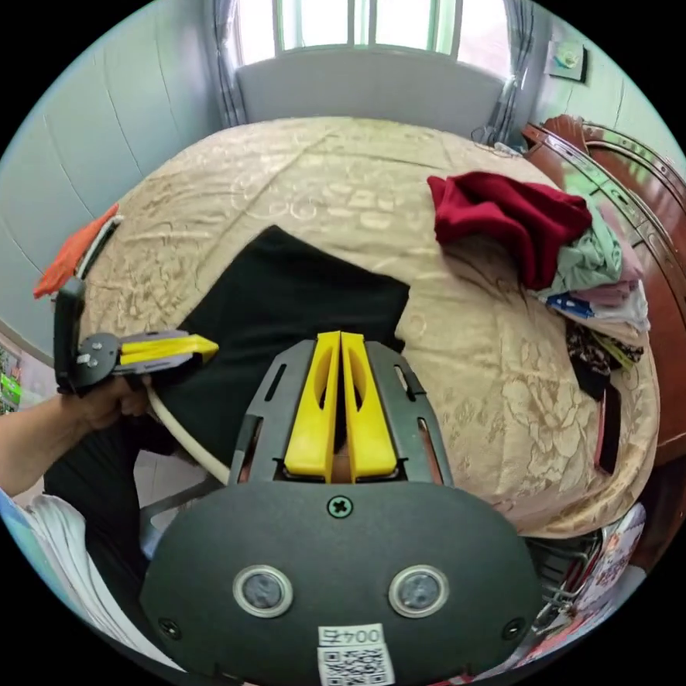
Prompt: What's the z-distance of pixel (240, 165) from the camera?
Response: Roughly 30.7 inches

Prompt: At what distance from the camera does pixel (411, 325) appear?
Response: Roughly 15.8 inches

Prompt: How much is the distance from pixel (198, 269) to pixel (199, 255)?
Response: Roughly 2.5 inches

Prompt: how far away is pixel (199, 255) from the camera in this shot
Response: Roughly 19.7 inches

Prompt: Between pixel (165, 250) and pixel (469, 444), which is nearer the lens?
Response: Pixel (469, 444)

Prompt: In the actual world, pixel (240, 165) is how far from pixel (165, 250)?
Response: Roughly 24.6 inches

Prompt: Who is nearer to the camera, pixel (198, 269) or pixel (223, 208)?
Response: Pixel (198, 269)

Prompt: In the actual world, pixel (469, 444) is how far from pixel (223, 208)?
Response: Roughly 37.0 inches

